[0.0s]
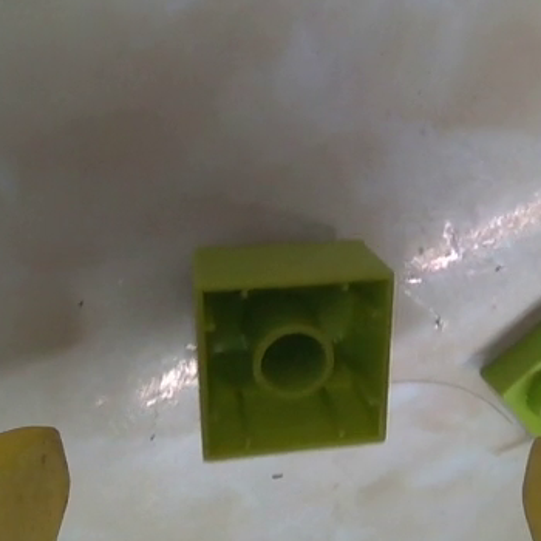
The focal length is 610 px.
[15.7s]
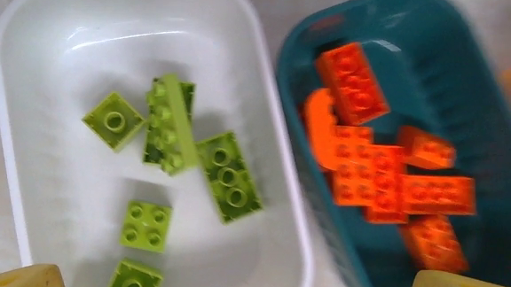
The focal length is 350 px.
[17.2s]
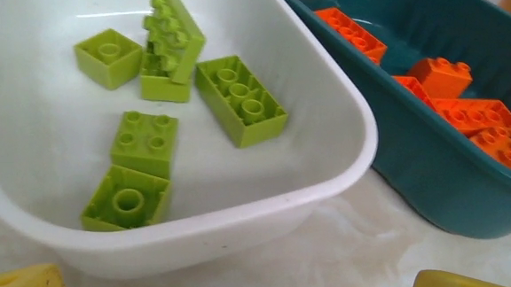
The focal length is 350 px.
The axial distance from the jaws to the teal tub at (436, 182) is 3 inches.
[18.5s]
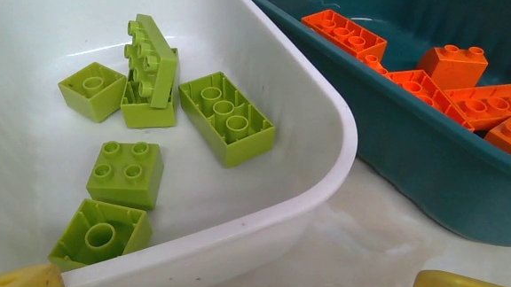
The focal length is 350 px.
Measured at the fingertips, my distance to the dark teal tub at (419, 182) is 5 inches.
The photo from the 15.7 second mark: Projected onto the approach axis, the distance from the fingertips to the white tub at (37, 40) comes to 6 inches.
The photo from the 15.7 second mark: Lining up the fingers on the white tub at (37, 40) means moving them 5 inches left and 2 inches up.
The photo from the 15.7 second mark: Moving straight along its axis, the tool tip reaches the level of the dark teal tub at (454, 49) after 9 inches.
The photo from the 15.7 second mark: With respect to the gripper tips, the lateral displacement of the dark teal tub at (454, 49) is 7 inches right.
